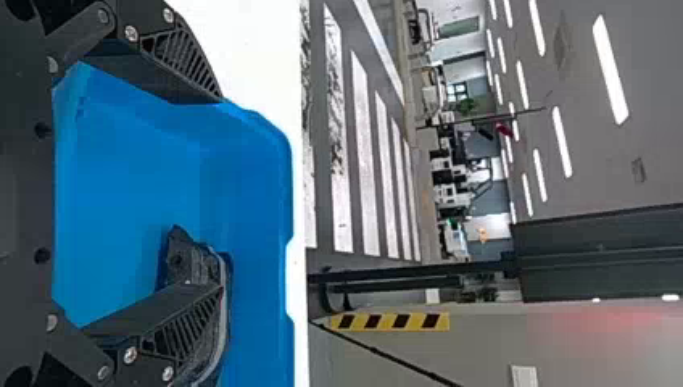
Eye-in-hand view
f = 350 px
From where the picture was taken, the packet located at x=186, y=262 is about 0.3 metres away.
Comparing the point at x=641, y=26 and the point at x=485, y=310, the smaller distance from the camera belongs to the point at x=485, y=310.
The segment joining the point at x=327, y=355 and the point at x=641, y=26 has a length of 4.1 metres.
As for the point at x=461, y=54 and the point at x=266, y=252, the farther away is the point at x=461, y=54.
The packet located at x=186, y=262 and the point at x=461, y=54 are 8.6 metres apart.
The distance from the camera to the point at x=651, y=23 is 3.2 metres.
